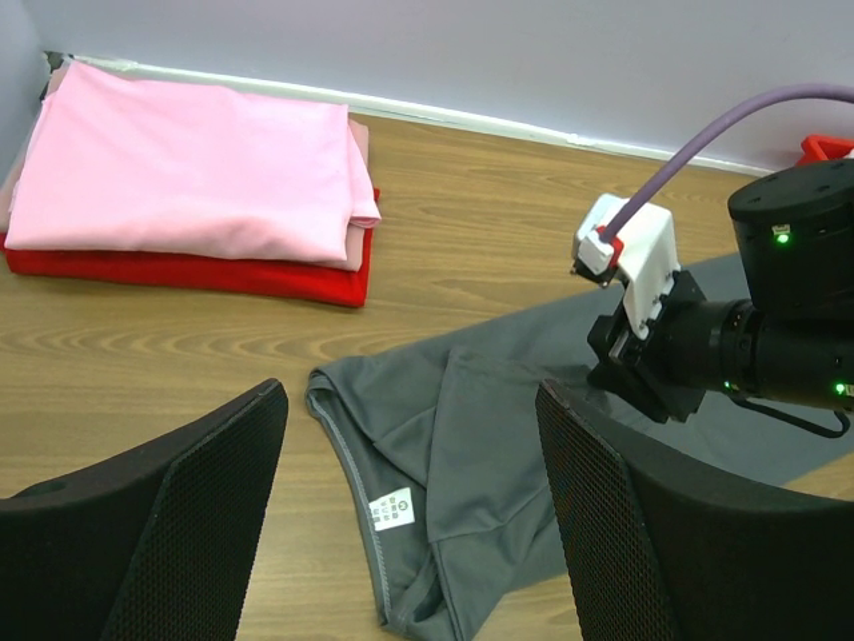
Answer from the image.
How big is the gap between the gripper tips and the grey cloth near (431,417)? approx. 273 millimeters
